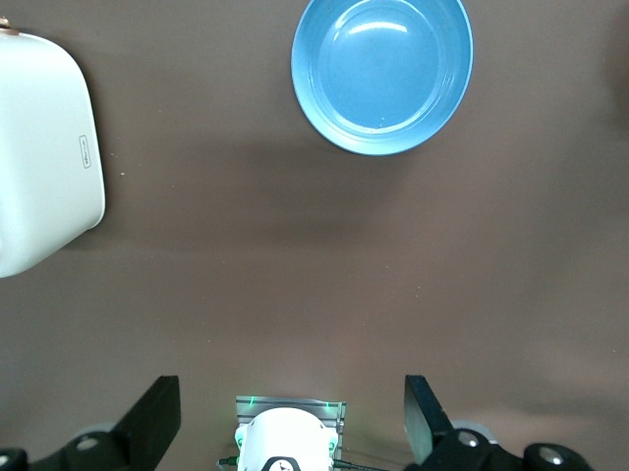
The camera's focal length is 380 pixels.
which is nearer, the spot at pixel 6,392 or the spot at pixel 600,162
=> the spot at pixel 600,162
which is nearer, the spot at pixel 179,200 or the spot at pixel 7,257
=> the spot at pixel 7,257
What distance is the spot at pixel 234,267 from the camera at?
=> about 0.556 m
